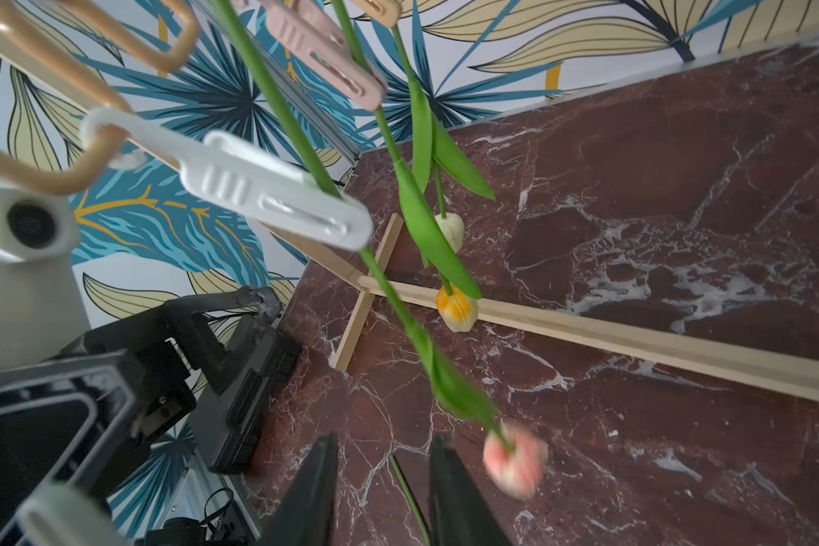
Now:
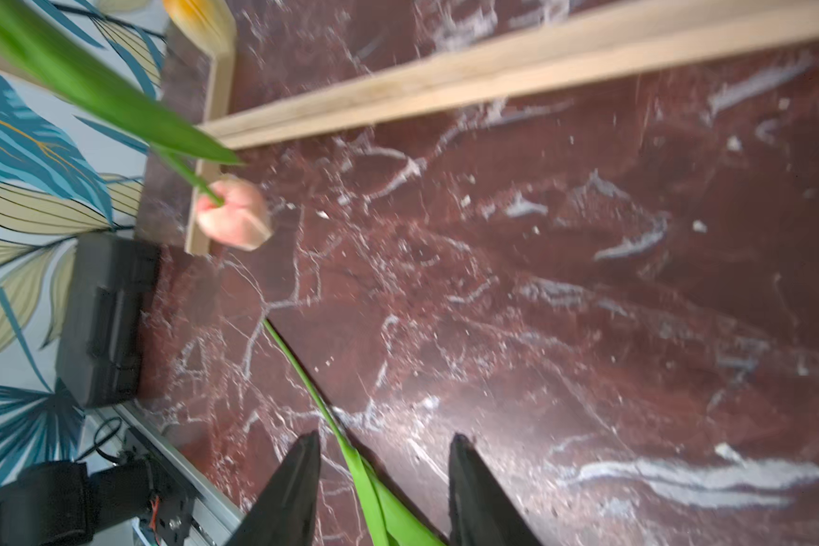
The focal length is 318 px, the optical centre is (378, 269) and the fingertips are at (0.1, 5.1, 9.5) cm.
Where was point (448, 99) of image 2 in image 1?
[603, 346]
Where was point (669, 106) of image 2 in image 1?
out of view
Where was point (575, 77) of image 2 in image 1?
[727, 377]
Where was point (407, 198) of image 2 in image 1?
[552, 405]
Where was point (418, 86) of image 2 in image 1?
[581, 333]
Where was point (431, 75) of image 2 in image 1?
[596, 332]
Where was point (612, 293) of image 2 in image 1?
out of view
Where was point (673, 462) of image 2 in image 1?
out of view
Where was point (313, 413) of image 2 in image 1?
out of view
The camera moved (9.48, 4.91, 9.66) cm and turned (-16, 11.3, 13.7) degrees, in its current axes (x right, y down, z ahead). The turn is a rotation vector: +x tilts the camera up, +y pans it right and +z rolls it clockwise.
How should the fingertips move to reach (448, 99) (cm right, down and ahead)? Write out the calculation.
In image 1: (603, 346)
Lens distortion: small, but non-square pixels can throw off triangulation
Estimated depth ≈ 23.1 cm
Right of the camera ≈ 5.1 cm
Down from the camera ≈ -11.5 cm
From the fingertips = (right, down, depth) - fingertips = (5.1, -11.5, 23.1) - (0.1, 5.1, 9.5) = (5.0, -16.6, 13.6) cm
If I closed now, would that point be between the fingertips? no
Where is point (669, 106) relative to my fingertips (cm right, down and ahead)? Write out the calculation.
In image 1: out of view, so can't triangulate
Estimated depth ≈ 17.4 cm
Right of the camera ≈ 16.0 cm
Down from the camera ≈ -8.3 cm
From the fingertips = (right, down, depth) - fingertips = (16.0, -8.3, 17.4) - (0.1, 5.1, 9.5) = (15.9, -13.4, 7.9) cm
If I closed now, would that point be between the fingertips? no
